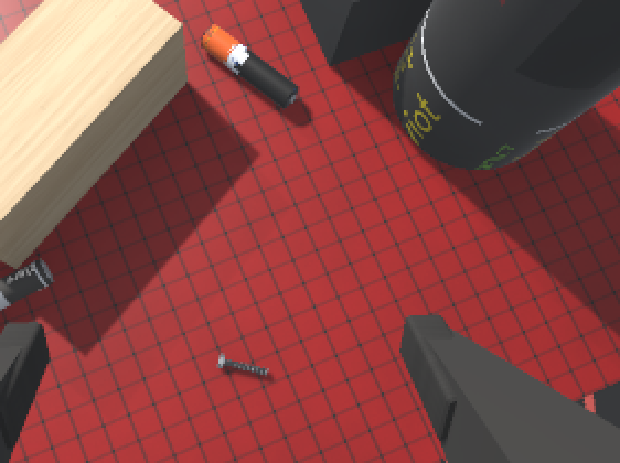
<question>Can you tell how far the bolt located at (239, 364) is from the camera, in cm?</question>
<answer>Around 20.9 centimetres.</answer>
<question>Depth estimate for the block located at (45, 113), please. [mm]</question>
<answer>Close to 186 millimetres.</answer>
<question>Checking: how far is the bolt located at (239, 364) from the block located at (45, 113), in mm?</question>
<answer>It comes to 113 millimetres.</answer>
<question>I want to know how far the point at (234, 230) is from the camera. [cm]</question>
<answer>The depth is 22.6 centimetres.</answer>
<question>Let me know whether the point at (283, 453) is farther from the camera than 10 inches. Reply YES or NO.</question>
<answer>NO</answer>
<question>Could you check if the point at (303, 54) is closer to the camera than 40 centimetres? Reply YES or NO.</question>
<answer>YES</answer>
